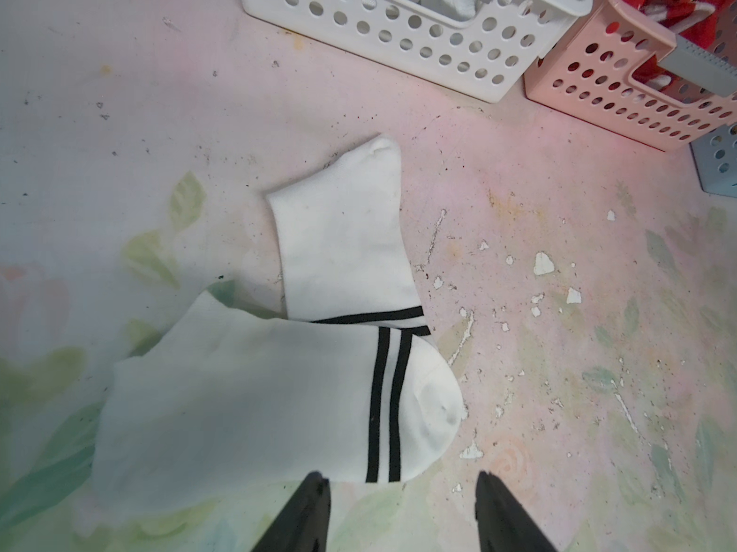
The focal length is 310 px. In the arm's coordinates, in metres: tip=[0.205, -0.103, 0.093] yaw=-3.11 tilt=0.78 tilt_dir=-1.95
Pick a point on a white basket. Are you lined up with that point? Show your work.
White basket: pixel (474, 55)
Where the gripper would land, going straight down: (348, 433)
Gap right in the picture ≈ 0.072 m
Gap up in the picture ≈ 0.227 m
Picture right, in the arm's axes = (cos(yaw), sin(yaw)) = (cos(-3.11), sin(-3.11)) = (-1.000, -0.032)
Picture up, in the arm's axes = (-sin(yaw), cos(yaw)) = (0.032, -1.000)
Move = gap right × picture right + gap up × picture up = 0.072 × (-1.000, -0.032) + 0.227 × (0.032, -1.000) = (-0.065, -0.229) m
Target = tip + move = (0.205, -0.103) + (-0.065, -0.229) = (0.140, -0.332) m
Length of the move = √((-0.065)² + (-0.229)²) = 0.238 m
Lined up (within 0.02 m)? 0.238 ≥ 0.02, so no
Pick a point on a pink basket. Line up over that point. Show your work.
Pink basket: pixel (583, 83)
Where the gripper would land, going straight down: (348, 433)
Gap right in the picture ≈ 0.175 m
Gap up in the picture ≈ 0.242 m
Picture right, in the arm's axes = (cos(yaw), sin(yaw)) = (cos(-3.11), sin(-3.11)) = (-1.000, -0.032)
Picture up, in the arm's axes = (-sin(yaw), cos(yaw)) = (0.032, -1.000)
Move = gap right × picture right + gap up × picture up = 0.175 × (-1.000, -0.032) + 0.242 × (0.032, -1.000) = (-0.167, -0.248) m
Target = tip + move = (0.205, -0.103) + (-0.167, -0.248) = (0.038, -0.351) m
Length of the move = √((-0.167)² + (-0.248)²) = 0.299 m
Lined up to begin with (within 0.02 m)? 0.299 ≥ 0.02, so no
